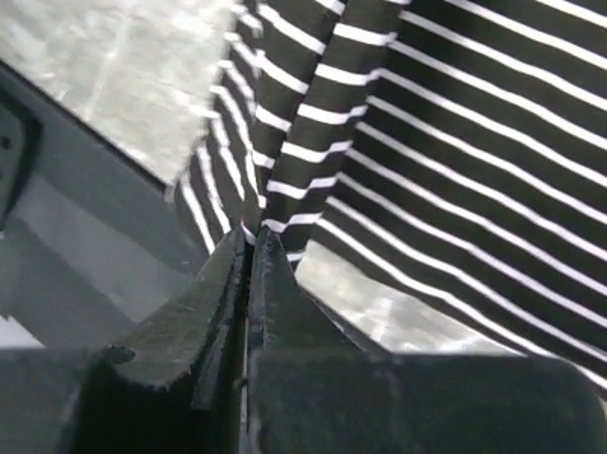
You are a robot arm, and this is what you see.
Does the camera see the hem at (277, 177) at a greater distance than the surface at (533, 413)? yes
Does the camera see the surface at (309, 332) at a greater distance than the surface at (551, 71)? no
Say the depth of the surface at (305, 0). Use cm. I'd estimate 17.1 centimetres.
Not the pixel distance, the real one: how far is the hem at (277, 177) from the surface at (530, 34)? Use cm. About 8.3 centimetres.
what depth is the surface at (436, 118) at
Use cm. About 18.9 centimetres.
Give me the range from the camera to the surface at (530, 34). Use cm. That's 16.8 centimetres.
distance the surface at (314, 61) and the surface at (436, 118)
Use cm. About 4.6 centimetres apart.
